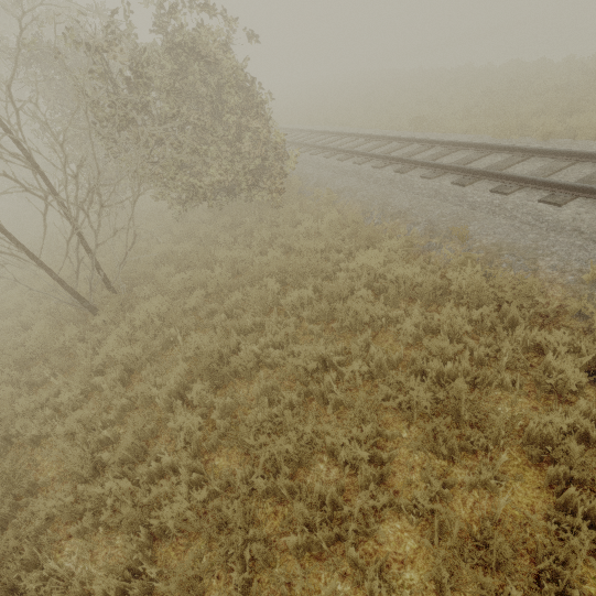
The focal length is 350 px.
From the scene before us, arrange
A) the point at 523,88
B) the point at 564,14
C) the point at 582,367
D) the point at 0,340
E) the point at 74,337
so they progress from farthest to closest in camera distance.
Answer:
the point at 564,14 → the point at 523,88 → the point at 0,340 → the point at 74,337 → the point at 582,367

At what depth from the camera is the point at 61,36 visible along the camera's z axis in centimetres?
601

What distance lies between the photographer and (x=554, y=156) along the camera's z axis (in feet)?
25.7

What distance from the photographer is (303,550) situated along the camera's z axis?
11.3 ft

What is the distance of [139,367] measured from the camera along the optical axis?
6121 millimetres

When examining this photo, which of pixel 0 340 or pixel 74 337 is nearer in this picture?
pixel 74 337

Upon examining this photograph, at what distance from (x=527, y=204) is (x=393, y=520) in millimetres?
5878

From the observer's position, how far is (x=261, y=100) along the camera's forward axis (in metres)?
9.42

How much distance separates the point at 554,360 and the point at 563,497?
4.93 ft

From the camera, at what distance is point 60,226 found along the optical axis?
46.8 feet

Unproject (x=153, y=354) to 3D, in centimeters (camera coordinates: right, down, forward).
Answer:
(-262, 100, 628)

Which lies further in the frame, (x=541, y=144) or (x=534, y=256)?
(x=541, y=144)

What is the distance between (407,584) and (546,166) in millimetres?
8043

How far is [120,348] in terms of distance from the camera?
6.31 metres

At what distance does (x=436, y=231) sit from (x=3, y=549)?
7609mm

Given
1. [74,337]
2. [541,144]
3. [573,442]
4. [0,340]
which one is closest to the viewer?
[573,442]

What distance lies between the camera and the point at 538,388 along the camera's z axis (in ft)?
14.1

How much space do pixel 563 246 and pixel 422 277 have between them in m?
2.07

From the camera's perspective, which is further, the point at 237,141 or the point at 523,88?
the point at 523,88

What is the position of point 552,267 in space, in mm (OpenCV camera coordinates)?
(3678, -467, 5300)

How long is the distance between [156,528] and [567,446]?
4145 millimetres

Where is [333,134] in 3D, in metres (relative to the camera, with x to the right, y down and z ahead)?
(1.51, -7.17, 15.20)
